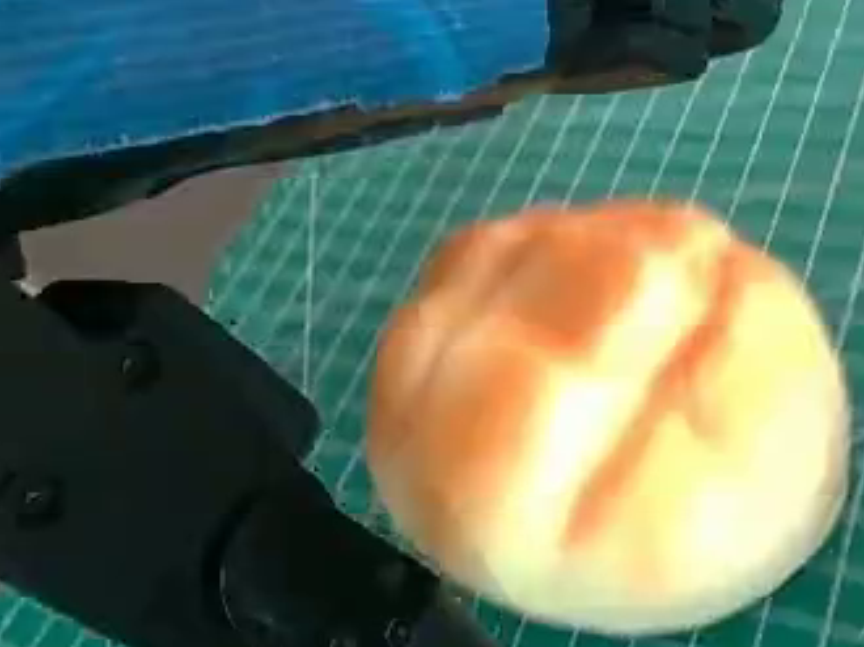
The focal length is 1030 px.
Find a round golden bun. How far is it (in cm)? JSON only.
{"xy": [608, 415], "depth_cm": 14.6}
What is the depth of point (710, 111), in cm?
24.5
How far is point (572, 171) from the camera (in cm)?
24.6
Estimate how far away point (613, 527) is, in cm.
14.4
